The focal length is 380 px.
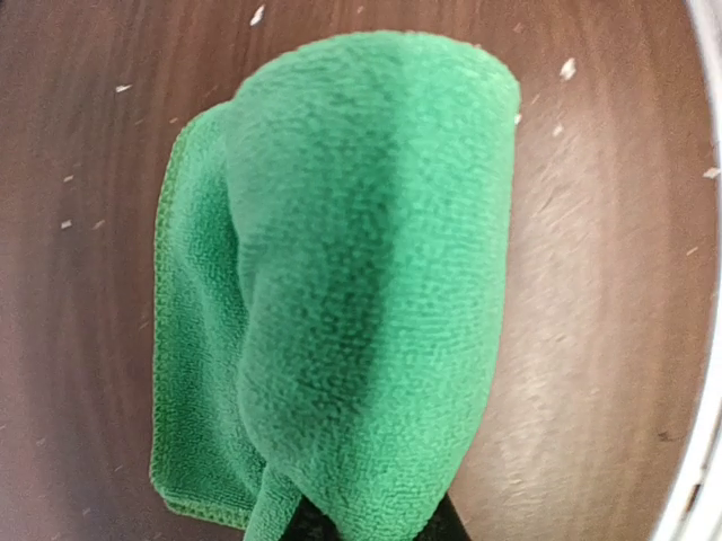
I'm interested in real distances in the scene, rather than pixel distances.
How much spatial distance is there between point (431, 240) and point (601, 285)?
81 millimetres

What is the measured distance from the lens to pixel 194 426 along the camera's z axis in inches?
4.44

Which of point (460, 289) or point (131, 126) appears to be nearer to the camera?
point (460, 289)

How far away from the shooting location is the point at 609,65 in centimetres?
10.3

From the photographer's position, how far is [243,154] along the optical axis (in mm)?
71

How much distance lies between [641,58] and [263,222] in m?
0.145

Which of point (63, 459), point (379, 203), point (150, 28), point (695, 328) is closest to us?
point (379, 203)

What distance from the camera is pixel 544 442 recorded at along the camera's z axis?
0.113m

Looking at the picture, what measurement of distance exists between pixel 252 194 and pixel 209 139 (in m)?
0.045

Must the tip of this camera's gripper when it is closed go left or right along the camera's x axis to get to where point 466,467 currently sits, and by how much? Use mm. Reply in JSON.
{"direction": "right", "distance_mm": 32}

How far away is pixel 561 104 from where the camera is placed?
4.20 inches

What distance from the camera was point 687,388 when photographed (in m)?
0.105

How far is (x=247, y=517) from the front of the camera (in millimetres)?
110

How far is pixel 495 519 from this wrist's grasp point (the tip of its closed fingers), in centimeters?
6.2

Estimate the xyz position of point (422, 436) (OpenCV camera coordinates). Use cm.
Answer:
(0.9, 2.7, 6.3)

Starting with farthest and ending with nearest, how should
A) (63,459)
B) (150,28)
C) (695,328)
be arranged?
(63,459), (150,28), (695,328)

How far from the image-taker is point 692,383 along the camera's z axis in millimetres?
105

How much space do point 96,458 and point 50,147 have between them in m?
0.157

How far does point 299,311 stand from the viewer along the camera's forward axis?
6.5cm

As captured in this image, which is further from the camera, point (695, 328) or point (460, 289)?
point (695, 328)

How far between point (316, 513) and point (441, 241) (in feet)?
0.190

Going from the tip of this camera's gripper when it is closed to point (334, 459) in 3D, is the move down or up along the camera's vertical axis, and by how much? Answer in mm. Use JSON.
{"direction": "up", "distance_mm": 21}

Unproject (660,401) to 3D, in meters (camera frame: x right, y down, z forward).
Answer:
(0.106, 0.044, 0.107)

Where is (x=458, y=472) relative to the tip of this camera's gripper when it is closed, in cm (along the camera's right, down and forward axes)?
(2.9, 1.3, 2.5)

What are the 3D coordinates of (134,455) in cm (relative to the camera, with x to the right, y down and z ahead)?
(-10.6, 7.8, 13.6)

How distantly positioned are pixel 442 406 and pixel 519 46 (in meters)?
0.118

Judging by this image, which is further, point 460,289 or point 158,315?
point 158,315
